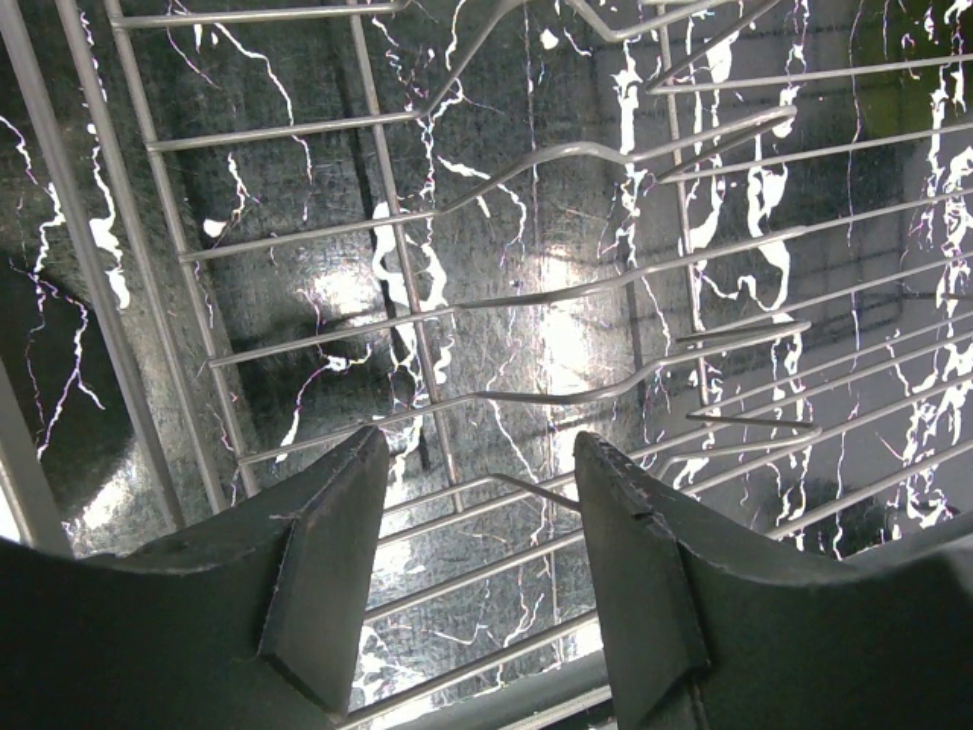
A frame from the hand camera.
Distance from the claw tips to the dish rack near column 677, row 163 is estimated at 6.4 inches.
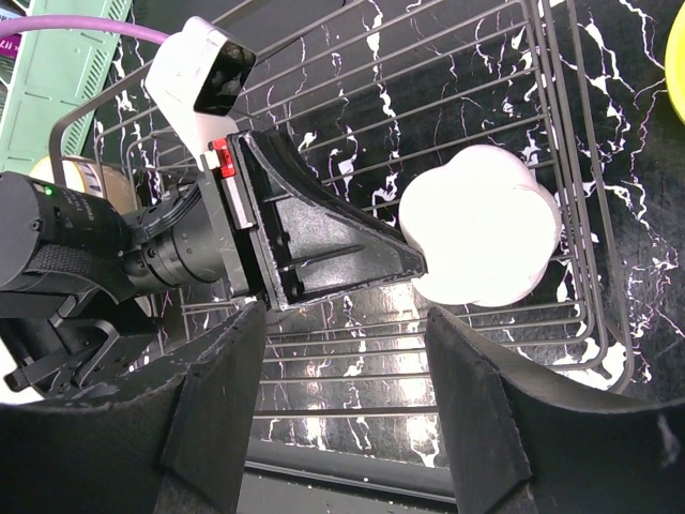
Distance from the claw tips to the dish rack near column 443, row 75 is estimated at 9.4 inches.
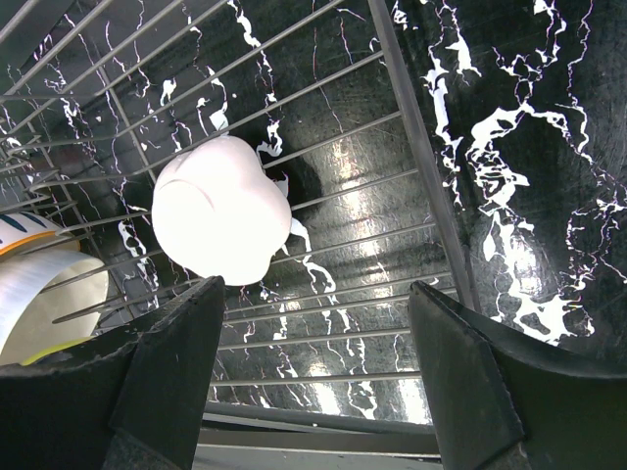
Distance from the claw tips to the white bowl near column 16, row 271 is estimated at 8.6 inches.
